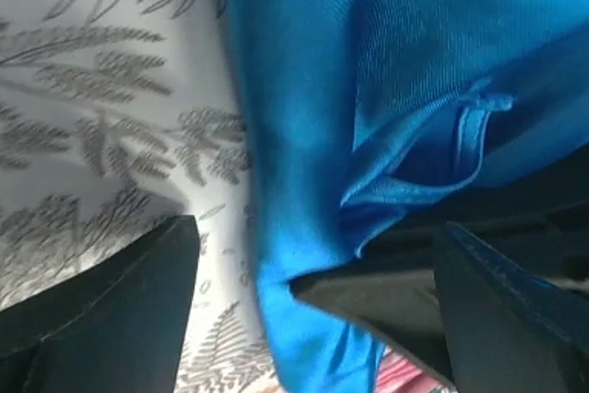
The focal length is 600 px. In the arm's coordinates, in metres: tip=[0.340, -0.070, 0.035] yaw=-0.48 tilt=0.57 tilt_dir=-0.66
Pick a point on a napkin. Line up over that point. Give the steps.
Napkin: pixel (345, 92)
Going straight down, the gripper lands at: (275, 178)
Gap right in the picture: about 0.013 m
Gap up in the picture: about 0.037 m
Picture right, in the arm's axes = (cos(yaw), sin(yaw)) = (cos(-0.48), sin(-0.48)) = (0.887, -0.462)
Picture up, in the arm's axes = (-sin(yaw), cos(yaw)) = (0.462, 0.887)
Move = gap right * picture right + gap up * picture up = 0.013 * (0.887, -0.462) + 0.037 * (0.462, 0.887) = (0.029, 0.027) m
Target = tip + move = (0.340, -0.070) + (0.029, 0.027) = (0.369, -0.043) m
Length of the move = sqrt(0.029^2 + 0.027^2) = 0.040 m
Lined up to begin with (within 0.02 m)? 0.040 >= 0.02, so no
